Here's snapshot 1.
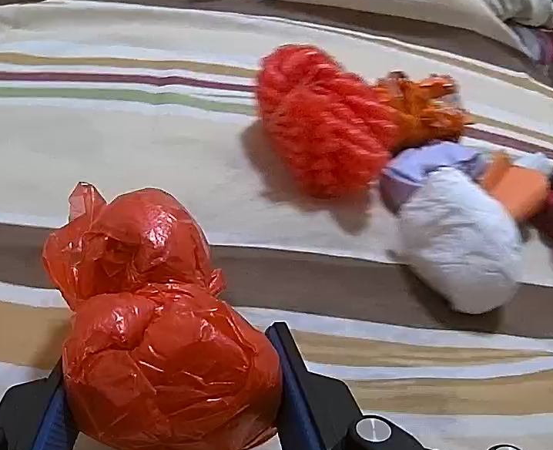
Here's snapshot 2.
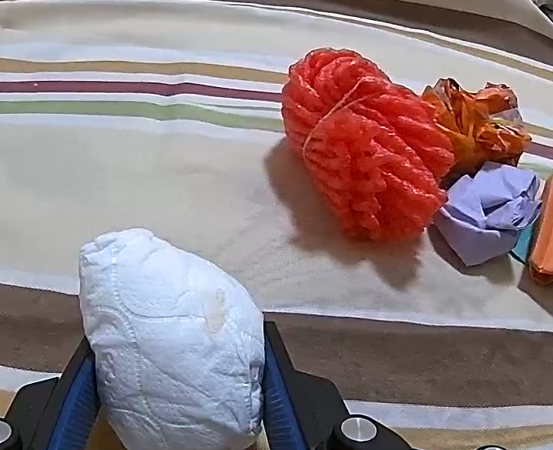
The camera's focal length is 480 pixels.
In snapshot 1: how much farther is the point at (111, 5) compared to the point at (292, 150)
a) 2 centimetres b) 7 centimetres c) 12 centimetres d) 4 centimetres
c
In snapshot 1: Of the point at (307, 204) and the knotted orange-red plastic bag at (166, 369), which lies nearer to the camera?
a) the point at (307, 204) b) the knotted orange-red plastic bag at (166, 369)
b
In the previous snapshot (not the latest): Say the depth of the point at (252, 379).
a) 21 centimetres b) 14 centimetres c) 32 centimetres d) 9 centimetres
d
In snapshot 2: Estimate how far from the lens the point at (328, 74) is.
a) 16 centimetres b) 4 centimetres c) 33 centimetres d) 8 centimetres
a
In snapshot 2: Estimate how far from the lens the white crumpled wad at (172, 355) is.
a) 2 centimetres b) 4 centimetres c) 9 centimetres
c
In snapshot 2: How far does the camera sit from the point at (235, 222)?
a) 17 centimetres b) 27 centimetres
a
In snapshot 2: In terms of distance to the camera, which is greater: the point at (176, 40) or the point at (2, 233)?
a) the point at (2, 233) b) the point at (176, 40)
b
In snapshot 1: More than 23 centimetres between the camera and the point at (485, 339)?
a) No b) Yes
a
